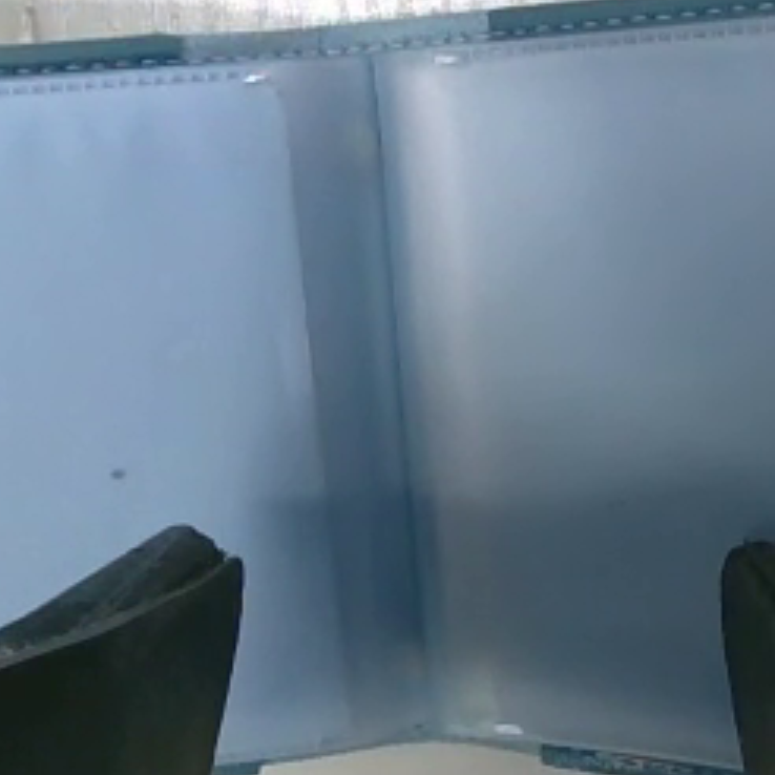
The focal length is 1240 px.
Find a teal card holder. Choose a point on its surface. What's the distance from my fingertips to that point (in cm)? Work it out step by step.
Where the fingertips would meet: pixel (475, 568), depth ≈ 14.9 cm
Teal card holder: pixel (499, 313), depth ≈ 15.0 cm
Forward = object depth - fingertip depth = 15.0 - 14.9 = 0.1 cm
Right of the fingertips ≈ 0.3 cm
Down from the fingertips ≈ -3.1 cm
Straight-line distance = √(forward² + right² + down²) = √(0.1² + 0.3² + (-3.1)²) = 3.1 cm
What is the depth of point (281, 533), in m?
0.16
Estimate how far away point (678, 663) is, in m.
0.15
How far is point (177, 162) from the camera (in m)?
0.14
